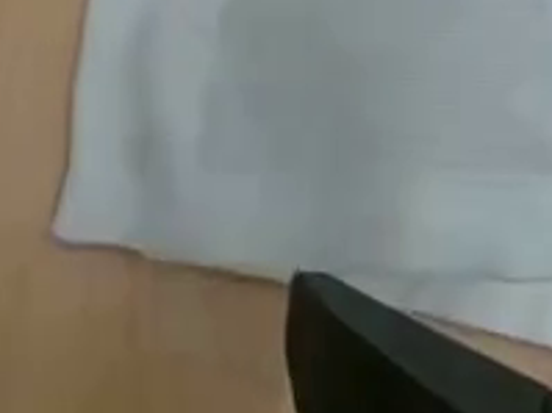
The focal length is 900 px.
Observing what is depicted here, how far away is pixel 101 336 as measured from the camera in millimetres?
145

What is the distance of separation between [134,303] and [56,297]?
0.013 metres

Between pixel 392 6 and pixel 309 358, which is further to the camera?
pixel 392 6

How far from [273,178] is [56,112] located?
39 millimetres

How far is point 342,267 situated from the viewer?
0.530 feet

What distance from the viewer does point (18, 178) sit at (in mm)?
143

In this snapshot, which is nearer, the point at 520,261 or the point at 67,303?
the point at 67,303

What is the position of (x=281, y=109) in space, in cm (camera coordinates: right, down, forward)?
(0.0, -1.7, 16.1)

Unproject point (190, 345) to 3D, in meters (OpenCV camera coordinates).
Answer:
(-0.014, 0.023, 0.151)

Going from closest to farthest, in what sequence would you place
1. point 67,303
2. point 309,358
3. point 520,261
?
point 309,358
point 67,303
point 520,261

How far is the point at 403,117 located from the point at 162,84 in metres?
0.044

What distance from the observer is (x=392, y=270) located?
16.5cm

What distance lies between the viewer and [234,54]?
159mm

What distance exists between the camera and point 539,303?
0.175 m

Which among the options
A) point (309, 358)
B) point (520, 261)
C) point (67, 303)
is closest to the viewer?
point (309, 358)

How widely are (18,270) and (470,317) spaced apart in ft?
0.258

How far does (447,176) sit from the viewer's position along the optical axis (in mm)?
169

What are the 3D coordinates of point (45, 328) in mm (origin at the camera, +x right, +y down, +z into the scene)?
(-37, 20, 142)

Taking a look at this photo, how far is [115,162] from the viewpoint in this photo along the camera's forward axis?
14.9cm

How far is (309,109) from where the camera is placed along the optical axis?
163mm
